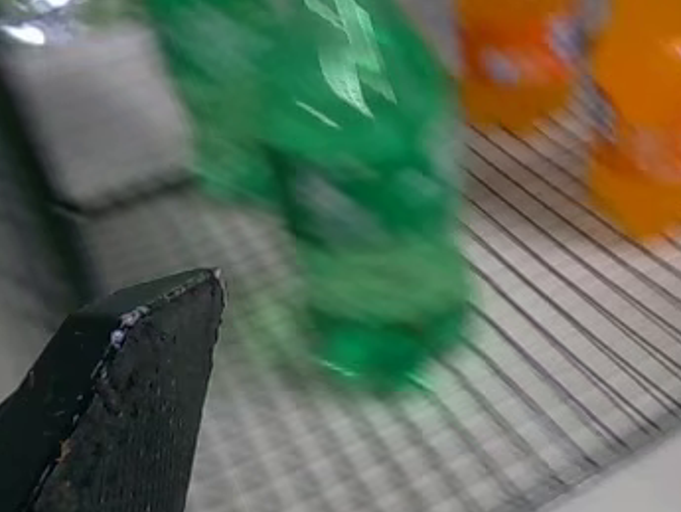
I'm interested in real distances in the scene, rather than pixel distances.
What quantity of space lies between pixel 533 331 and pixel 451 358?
0.03 meters

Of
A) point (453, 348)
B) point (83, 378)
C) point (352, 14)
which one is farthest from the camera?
point (453, 348)

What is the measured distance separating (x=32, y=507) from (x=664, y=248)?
0.29 metres

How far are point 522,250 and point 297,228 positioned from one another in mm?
124

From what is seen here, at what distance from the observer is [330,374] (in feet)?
0.94

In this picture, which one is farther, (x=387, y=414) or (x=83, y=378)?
(x=387, y=414)

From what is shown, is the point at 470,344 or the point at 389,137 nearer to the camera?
the point at 389,137

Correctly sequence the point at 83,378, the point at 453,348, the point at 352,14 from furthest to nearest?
the point at 453,348 → the point at 352,14 → the point at 83,378

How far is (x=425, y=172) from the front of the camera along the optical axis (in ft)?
0.75

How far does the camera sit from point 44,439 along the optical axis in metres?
0.07

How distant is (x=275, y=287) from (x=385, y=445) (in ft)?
0.33

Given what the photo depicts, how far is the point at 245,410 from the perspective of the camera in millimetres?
281

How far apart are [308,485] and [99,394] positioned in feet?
0.62

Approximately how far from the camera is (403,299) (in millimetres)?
253

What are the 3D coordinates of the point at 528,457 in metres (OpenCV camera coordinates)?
(0.058, 0.062, 0.239)

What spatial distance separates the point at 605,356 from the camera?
10.54 inches

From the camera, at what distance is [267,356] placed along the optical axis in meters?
0.30

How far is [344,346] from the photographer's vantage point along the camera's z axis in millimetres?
262

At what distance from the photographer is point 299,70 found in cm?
22.1

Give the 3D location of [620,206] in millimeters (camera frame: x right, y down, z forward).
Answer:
(114, -20, 308)

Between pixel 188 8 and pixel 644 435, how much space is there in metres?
0.24

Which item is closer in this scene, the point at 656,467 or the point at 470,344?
the point at 656,467

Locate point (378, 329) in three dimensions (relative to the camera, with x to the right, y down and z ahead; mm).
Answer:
(13, 24, 257)
